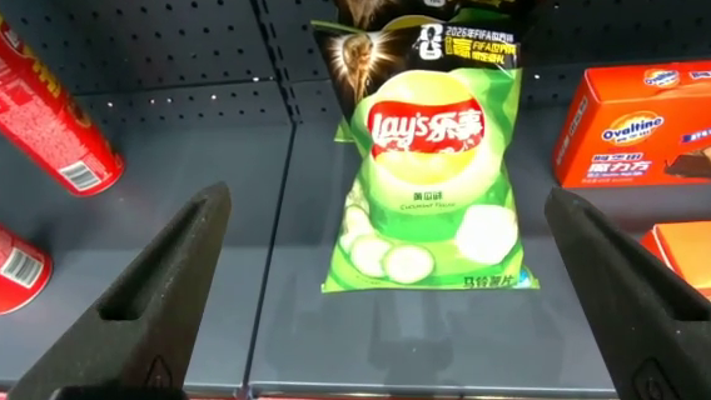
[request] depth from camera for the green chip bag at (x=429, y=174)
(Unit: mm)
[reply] About 269 mm.
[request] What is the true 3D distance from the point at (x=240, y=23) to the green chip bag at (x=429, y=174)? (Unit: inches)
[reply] It comes to 9.5 in.
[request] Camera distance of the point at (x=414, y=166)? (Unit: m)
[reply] I'd estimate 0.269 m.
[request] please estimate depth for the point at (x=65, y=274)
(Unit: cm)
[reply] 39.1 cm.
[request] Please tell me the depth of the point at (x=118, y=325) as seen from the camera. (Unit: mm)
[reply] Around 72 mm.
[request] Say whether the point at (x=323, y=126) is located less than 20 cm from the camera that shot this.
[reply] no
